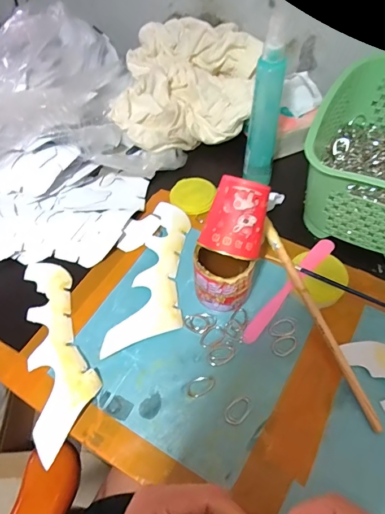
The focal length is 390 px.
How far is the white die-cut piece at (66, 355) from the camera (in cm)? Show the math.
Endpoints: (33, 263), (47, 470)
True size ≈ 23.1 cm
Size in the image = √((47 - 33)² + (470 - 263)²) = 207 px
Depth = focal length × true size / size in the image = 390 × 23.1 / 207 = 43.5 cm
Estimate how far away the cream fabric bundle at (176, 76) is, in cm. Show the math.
Endpoints: (110, 109), (251, 109)
True size ≈ 22.1 cm
Size in the image = 251 - 110 = 141 px
Depth = focal length × true size / size in the image = 390 × 22.1 / 141 = 61.1 cm
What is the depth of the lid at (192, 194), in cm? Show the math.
Endpoints: (169, 195), (214, 195)
True size ≈ 6.5 cm
Size in the image = 214 - 169 = 45 px
Depth = focal length × true size / size in the image = 390 × 6.5 / 45 = 56.3 cm
